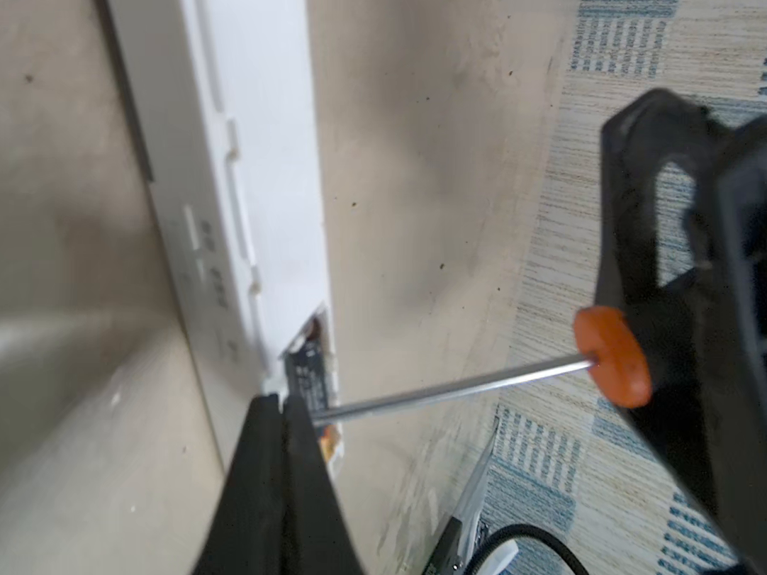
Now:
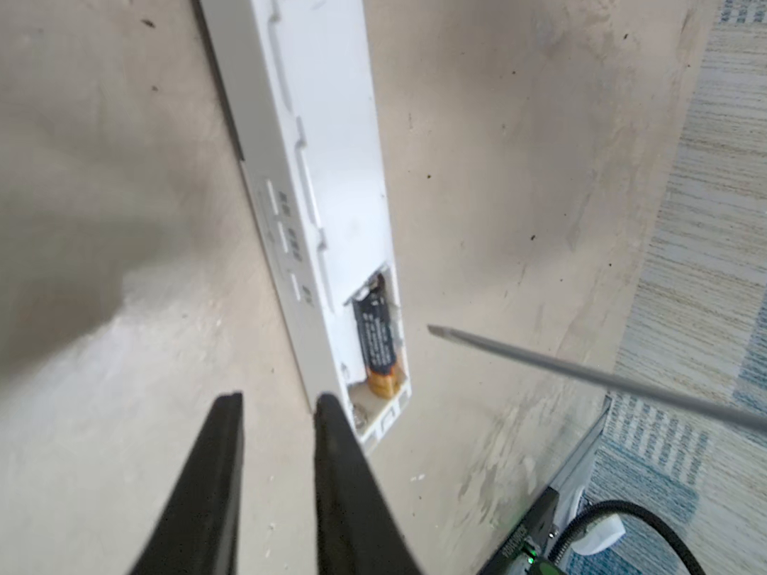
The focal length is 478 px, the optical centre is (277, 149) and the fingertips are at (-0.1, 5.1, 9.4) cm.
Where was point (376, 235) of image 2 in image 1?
[314, 272]
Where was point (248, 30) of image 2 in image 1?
out of view
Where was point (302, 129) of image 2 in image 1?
[235, 136]
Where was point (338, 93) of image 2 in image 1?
[276, 94]
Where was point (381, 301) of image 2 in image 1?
[317, 351]
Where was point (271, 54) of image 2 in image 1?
[197, 32]
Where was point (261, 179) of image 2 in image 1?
[177, 205]
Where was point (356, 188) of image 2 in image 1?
[293, 215]
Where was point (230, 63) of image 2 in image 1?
[137, 46]
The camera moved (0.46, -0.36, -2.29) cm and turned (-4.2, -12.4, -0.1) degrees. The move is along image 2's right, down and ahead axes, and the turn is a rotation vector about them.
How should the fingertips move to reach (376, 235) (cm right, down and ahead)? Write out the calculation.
Same point in image 1: (314, 272)
Lens distortion: small
Without the rotation = (314, 272) rotated by (4.2, 12.4, 0.1) degrees = (420, 240)
Shift in x = 420 - 376 = 44 px
Pixels from centre = 420 - 277 = 143 px
Depth = (focal length * move right - pixels from centre * move ahead) / shift = (478 * 0.46 - 143 * (-2.29)) / 44 = (219.88 - (-327.47)) / 44 = 547.35 / 44 = 12.4 cm
Right of the camera = (x - centre x) * depth / focal length = (376 - 277) * 12.4 / 478 = 2.6 cm
Down from the camera = (y - centre y) * depth / focal length = (235 - 149) * 12.4 / 478 = 2.2 cm
Offset = (right, down, depth) - fingertips = (2.6, 2.2, 12.4) - (-0.1, 5.1, 9.4) = (2.7, -2.9, 3.0) cm
Between the fingers? no
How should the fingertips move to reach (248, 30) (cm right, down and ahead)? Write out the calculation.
Same point in image 1: out of view, so can't triangulate
Estimated depth ≈ 8.9 cm
Right of the camera = (x - centre x) * depth / focal length = (248 - 277) * 8.9 / 478 = -0.5 cm
Down from the camera = (y - centre y) * depth / focal length = (30 - 149) * 8.9 / 478 = -2.2 cm
Offset = (right, down, depth) - fingertips = (-0.5, -2.2, 8.9) - (-0.1, 5.1, 9.4) = (-0.4, -7.3, -0.5) cm
Between the fingers? no
